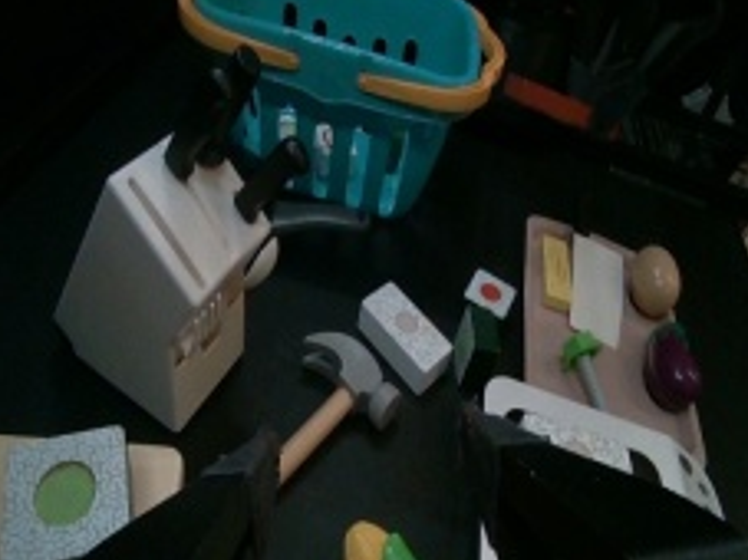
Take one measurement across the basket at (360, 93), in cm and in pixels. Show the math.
True size ≈ 24.2 cm
Opposite edges: (178, 11), (453, 121)
Apparent size = √((453 − 178)² + (121 − 11)²) = 296 px
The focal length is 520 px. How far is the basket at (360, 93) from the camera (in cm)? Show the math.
Depth = focal length × true size ÷ apparent size = 520 × 24.2 ÷ 296 = 42.5 cm
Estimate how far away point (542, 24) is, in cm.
68.0
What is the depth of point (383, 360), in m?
0.436
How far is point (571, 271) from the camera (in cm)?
55.7
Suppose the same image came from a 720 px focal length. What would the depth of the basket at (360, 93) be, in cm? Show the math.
Depth = focal length × true size ÷ apparent size = 720 × 24.2 ÷ 296 = 58.9 cm
